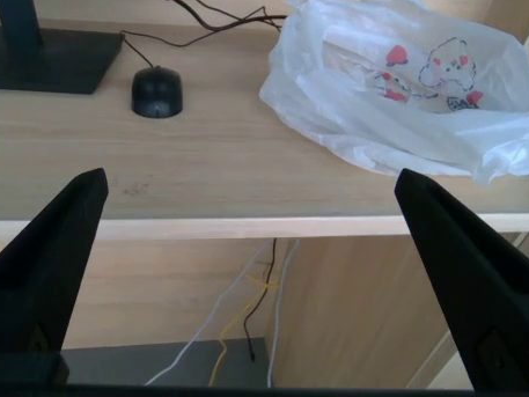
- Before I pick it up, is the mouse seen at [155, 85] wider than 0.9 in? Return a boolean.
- True
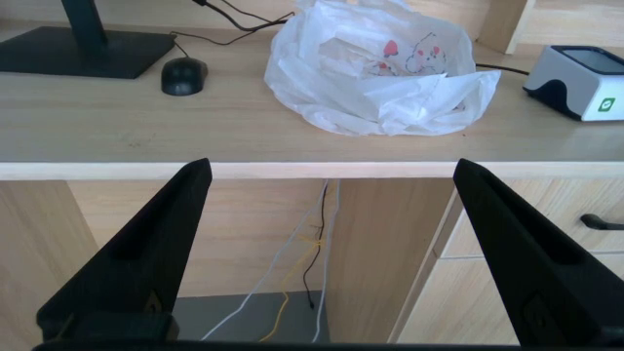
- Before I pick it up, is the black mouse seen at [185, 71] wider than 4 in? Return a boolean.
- False
